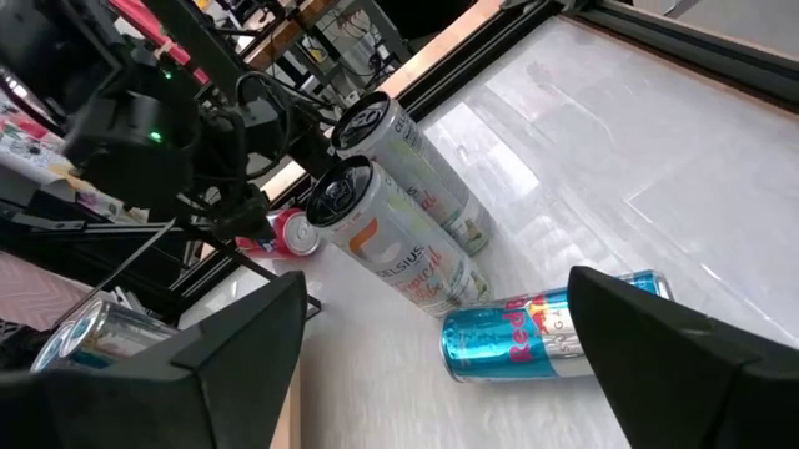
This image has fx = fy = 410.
To line the gripper up with the blue can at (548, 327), it needs to move 7.5 cm right.
Moving straight along its axis, the tool tip reaches the level of the blue can after 9.8 cm.
Seen from the wrist camera, the blue can sits off the gripper axis vertically, at 8.0 cm down.
